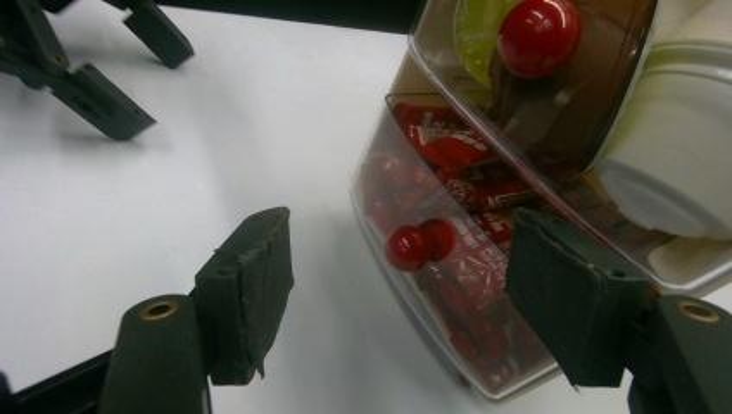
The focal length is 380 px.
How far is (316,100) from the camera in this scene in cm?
29.6

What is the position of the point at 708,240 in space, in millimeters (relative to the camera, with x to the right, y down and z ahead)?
(79, 8, 86)

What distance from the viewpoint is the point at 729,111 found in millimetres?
79

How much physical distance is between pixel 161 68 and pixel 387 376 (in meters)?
0.25

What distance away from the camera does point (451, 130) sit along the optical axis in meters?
0.17

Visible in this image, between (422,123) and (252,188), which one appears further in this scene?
(252,188)

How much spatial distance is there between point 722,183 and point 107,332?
0.632 feet

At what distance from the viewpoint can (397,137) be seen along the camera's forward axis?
6.49 inches

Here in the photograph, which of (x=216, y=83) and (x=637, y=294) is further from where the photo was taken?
(x=216, y=83)

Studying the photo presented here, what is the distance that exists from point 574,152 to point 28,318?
0.19m

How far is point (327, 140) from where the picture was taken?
0.874ft

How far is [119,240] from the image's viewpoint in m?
0.17

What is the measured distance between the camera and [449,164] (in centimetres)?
15.6

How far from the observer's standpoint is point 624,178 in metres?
0.10

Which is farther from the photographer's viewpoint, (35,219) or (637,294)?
(35,219)

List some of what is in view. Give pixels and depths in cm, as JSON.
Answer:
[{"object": "small red knob", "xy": [420, 244], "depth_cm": 13.9}]

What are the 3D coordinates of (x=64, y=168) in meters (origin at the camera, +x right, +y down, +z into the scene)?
(-0.148, -0.019, 0.183)

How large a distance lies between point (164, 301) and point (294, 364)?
10.1 cm
